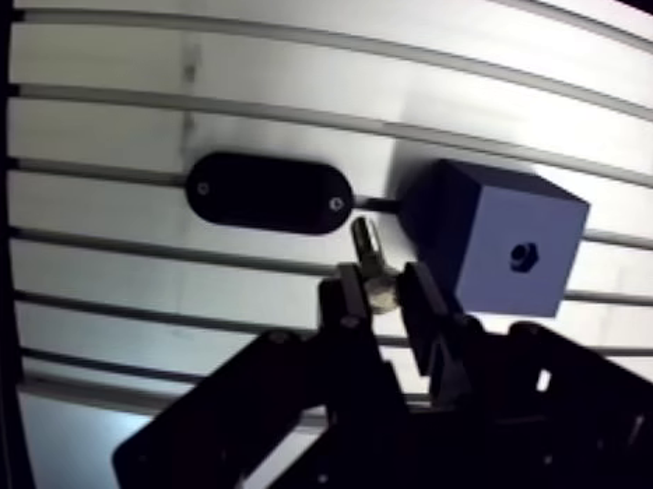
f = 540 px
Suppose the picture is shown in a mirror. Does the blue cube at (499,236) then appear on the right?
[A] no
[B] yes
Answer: [A]
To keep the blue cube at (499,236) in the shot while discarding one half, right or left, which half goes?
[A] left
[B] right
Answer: [A]
